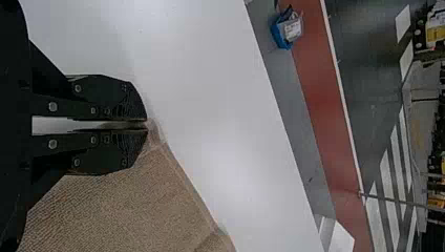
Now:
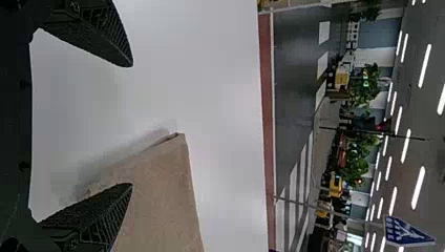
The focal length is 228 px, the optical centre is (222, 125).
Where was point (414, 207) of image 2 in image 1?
out of view
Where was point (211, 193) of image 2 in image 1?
out of view
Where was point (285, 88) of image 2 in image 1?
[354, 64]
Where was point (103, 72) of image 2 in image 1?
out of view
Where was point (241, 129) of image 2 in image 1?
[238, 155]
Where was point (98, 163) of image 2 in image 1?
out of view
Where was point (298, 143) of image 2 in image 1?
[384, 125]
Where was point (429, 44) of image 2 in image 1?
out of view
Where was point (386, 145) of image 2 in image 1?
out of view
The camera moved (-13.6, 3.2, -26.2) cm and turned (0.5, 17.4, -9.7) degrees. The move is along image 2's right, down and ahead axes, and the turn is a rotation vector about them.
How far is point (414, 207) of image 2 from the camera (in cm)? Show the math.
Same point in image 1: out of view, so can't triangulate
Estimated depth: about 585.2 cm
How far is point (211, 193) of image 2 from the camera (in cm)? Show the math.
Same point in image 1: out of view, so can't triangulate
Estimated depth: about 50.8 cm
